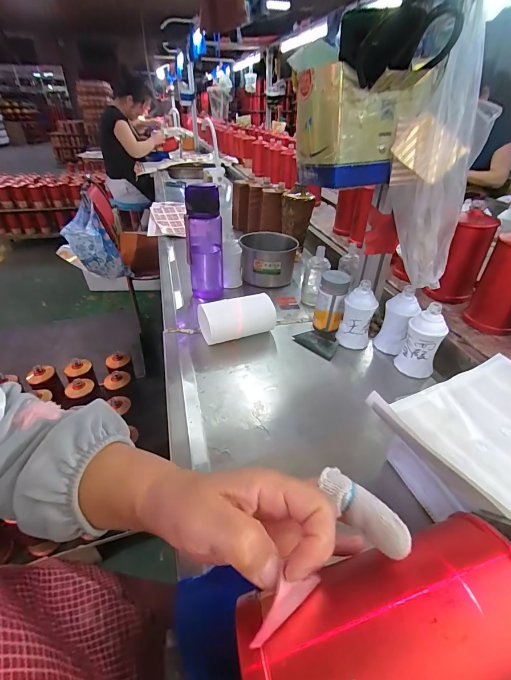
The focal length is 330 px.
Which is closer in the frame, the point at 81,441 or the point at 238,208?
the point at 81,441

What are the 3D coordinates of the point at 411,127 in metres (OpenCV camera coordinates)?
(0.200, -0.273, 0.420)

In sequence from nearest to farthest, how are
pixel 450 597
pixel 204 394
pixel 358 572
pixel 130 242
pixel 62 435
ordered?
pixel 450 597 → pixel 358 572 → pixel 62 435 → pixel 204 394 → pixel 130 242

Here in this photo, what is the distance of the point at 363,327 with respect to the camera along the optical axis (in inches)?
22.49

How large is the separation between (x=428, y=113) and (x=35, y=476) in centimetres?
56.8

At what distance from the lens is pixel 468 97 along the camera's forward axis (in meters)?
0.386

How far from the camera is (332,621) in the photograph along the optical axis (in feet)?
0.574

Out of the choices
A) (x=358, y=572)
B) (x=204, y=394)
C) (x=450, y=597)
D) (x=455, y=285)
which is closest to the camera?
(x=450, y=597)

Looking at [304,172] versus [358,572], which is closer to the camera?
[358,572]

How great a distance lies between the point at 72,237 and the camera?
1.181m

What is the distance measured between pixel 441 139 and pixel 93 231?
1.188m

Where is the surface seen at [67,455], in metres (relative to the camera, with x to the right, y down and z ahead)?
(-0.139, 0.086, 0.242)

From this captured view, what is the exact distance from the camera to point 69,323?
1691 mm

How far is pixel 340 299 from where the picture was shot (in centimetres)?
59.0

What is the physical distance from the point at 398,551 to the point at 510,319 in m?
0.550

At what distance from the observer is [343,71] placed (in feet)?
1.226

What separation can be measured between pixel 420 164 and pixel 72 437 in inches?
19.90

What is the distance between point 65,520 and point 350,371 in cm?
47.7

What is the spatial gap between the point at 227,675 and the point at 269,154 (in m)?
1.857

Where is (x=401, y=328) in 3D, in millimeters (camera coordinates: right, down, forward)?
(249, -20, 557)

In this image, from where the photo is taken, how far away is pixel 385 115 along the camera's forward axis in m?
0.409

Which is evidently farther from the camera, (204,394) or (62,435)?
(204,394)

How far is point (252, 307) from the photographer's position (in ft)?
1.975
